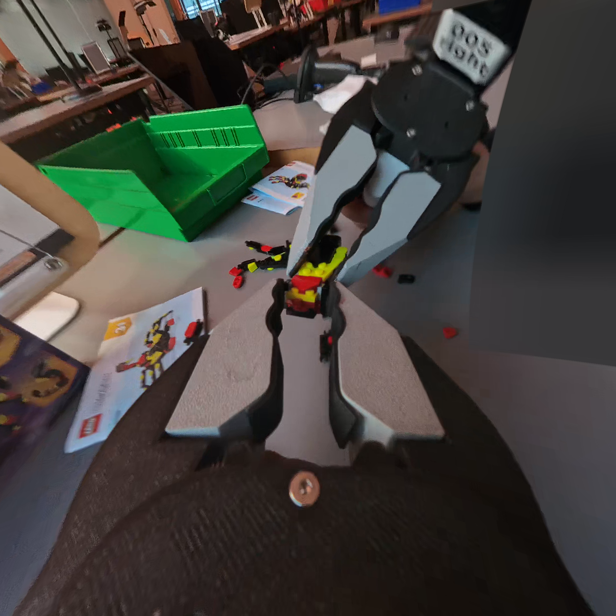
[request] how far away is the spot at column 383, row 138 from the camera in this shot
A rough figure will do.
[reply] 164mm
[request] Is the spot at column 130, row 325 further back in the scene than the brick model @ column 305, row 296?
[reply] yes
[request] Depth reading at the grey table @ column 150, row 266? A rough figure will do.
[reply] 337mm
